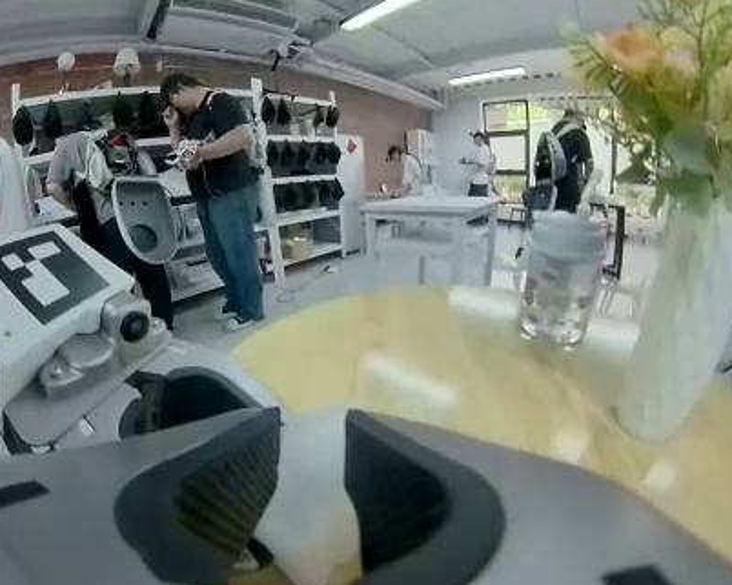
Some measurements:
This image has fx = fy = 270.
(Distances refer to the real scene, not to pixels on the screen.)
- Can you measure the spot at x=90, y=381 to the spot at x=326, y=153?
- 325cm
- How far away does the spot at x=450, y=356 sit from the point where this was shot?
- 32cm
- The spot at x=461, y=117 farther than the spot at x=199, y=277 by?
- 283cm
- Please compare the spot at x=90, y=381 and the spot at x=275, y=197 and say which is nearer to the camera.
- the spot at x=90, y=381
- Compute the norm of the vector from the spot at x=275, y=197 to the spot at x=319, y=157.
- 71cm
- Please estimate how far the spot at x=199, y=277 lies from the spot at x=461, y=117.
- 563cm
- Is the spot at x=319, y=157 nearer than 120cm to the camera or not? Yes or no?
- no
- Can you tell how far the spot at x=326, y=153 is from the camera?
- 289cm
